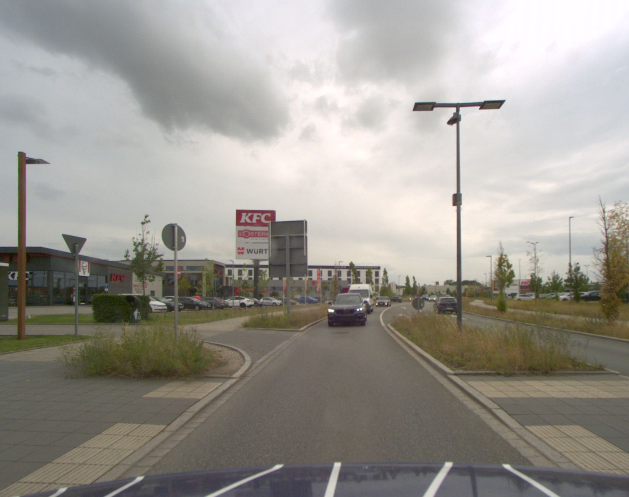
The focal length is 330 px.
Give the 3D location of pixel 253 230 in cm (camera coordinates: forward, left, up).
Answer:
(7178, 1242, 338)

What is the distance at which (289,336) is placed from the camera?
42.7 feet

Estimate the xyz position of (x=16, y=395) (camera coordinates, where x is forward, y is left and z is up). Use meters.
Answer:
(5.26, 4.67, -2.33)

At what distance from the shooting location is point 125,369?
5968mm

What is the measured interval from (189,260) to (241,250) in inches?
573

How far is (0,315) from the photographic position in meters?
17.4

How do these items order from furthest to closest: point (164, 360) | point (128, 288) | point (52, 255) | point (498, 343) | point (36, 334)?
1. point (128, 288)
2. point (52, 255)
3. point (36, 334)
4. point (498, 343)
5. point (164, 360)

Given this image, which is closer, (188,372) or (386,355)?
(188,372)

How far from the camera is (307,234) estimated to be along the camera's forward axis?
20.8 meters

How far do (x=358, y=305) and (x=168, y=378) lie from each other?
11749 mm

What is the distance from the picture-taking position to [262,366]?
25.0ft

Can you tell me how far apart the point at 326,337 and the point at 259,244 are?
2357 inches

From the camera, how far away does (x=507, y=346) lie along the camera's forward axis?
22.2ft

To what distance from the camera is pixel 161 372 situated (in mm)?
5561

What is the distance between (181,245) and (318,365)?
13.5 feet

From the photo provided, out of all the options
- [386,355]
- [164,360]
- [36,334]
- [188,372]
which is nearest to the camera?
[188,372]

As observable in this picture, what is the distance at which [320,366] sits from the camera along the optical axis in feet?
24.3

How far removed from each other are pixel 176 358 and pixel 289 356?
334cm

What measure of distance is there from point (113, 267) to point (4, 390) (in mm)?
49976

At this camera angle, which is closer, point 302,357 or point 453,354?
point 453,354

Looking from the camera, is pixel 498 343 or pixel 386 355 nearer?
pixel 498 343

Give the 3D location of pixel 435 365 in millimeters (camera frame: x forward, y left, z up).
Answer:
(6717, -2664, -2538)

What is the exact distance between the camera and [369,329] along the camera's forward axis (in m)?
14.8
